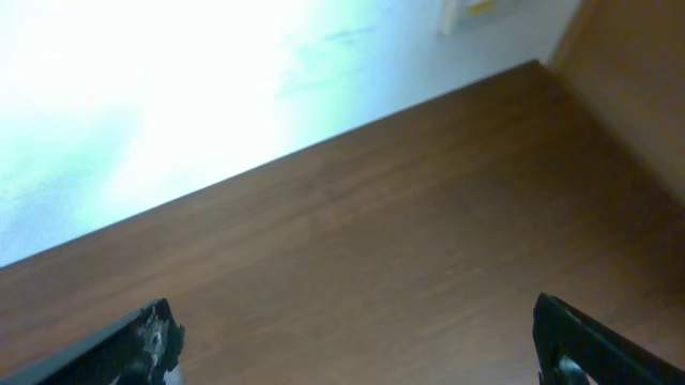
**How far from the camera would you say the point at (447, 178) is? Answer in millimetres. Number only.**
527

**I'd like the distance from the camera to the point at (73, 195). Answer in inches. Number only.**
17.9

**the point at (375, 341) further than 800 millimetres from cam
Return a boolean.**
false

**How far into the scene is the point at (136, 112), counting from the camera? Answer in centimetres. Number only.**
38.9

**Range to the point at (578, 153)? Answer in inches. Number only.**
20.9

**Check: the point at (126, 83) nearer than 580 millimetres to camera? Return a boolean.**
true

